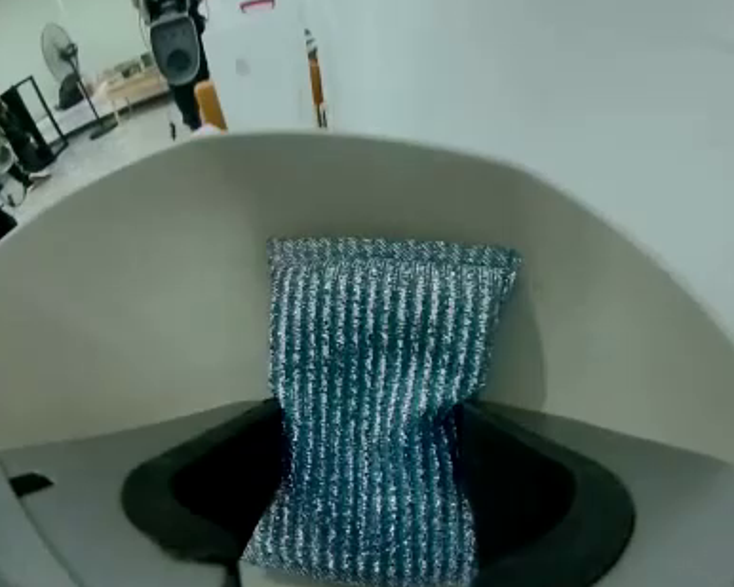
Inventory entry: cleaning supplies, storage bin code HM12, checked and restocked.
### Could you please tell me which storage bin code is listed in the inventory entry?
The storage bin code listed is HM12.

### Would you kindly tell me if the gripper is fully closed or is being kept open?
Kept partly open by the item.

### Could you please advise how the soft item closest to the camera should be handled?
Grip it gently at the sides.

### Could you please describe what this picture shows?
A striped, sparkly blue-green and silver scrubbing pad is held between dark gripper fingers in front of a curved beige surface, with a white surface and a room with a standing fan beyond.

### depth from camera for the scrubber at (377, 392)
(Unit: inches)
Depth: 4.0 inches.

